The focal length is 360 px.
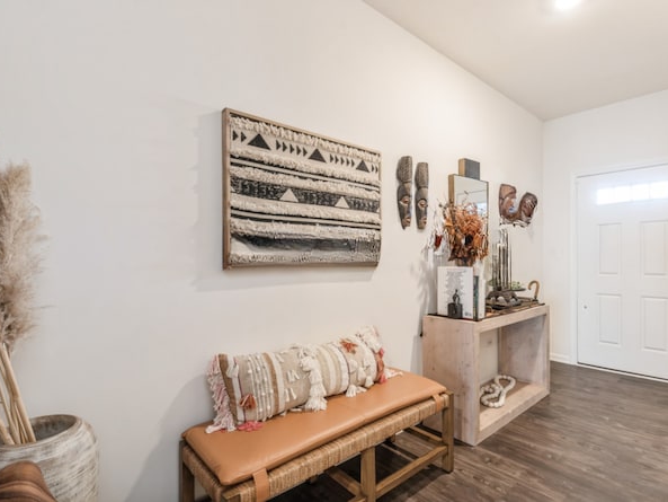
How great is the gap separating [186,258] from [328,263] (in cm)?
79

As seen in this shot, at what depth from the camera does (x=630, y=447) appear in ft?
7.55

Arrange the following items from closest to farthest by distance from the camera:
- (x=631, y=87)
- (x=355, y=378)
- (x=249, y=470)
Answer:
(x=249, y=470) < (x=355, y=378) < (x=631, y=87)

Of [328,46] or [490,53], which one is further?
[490,53]

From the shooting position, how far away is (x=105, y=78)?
1378 millimetres

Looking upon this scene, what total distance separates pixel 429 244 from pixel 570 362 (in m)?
2.74

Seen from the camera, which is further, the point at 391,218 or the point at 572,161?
the point at 572,161

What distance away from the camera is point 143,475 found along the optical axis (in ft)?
4.78

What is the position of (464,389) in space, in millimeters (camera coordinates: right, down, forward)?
(850, 903, 2356)

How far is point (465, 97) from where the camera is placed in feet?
10.3

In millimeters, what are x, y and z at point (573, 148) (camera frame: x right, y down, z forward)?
(2726, -1165, 4130)

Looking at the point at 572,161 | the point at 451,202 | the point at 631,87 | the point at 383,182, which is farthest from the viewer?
the point at 572,161

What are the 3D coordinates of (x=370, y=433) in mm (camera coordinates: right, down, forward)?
(160, 813, 1605)

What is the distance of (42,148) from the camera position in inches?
49.2

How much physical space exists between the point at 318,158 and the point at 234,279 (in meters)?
0.81

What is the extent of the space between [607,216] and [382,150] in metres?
3.00

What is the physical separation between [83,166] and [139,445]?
1114 millimetres

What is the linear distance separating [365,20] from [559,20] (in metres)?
1.36

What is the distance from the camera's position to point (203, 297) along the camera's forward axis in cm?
163

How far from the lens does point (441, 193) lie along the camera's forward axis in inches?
113

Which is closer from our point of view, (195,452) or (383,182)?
(195,452)

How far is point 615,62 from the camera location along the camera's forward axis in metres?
3.05

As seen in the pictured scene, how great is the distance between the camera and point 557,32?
8.62 ft
